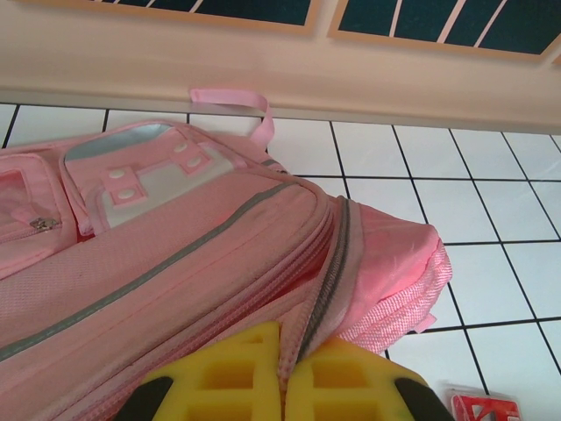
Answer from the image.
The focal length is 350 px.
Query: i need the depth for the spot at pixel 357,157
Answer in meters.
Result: roughly 0.479 m
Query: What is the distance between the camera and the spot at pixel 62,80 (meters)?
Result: roughly 0.438 m
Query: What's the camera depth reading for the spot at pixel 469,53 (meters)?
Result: roughly 0.476 m
